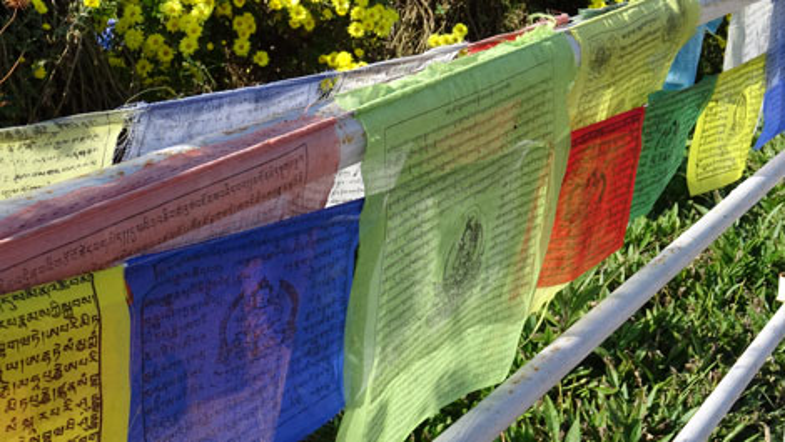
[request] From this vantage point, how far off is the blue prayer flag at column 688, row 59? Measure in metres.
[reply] 2.21 m
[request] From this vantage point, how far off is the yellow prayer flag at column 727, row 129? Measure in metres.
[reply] 2.11 m
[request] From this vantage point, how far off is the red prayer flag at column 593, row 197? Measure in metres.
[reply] 1.80 m
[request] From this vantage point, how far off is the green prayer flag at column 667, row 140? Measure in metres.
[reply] 1.96 m
